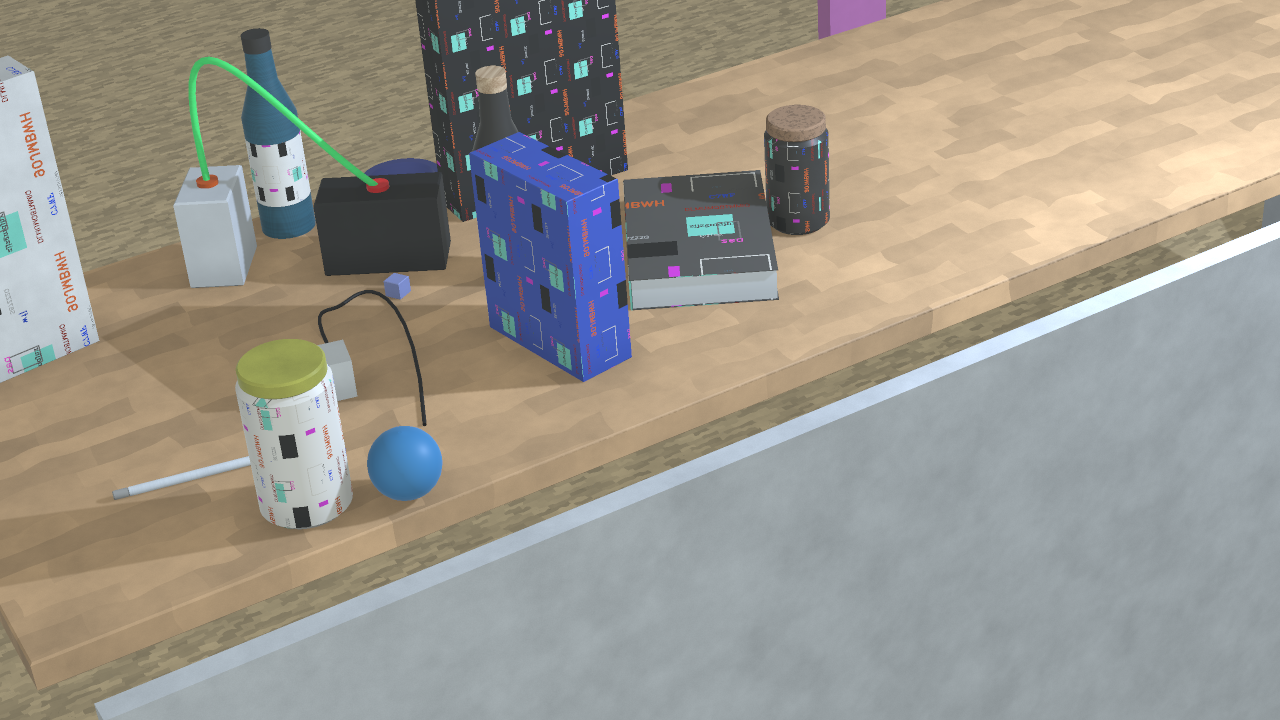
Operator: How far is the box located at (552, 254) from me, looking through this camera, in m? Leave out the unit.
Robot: 1.91
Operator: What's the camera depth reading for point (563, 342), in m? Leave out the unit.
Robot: 1.96
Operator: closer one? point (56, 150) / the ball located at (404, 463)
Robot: ball located at (404, 463)
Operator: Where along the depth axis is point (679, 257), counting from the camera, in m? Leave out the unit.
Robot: 2.09
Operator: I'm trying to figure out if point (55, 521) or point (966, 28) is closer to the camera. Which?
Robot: point (55, 521)
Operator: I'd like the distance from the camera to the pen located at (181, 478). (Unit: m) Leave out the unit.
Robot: 1.86
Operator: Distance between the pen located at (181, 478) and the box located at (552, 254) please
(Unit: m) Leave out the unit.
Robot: 0.40
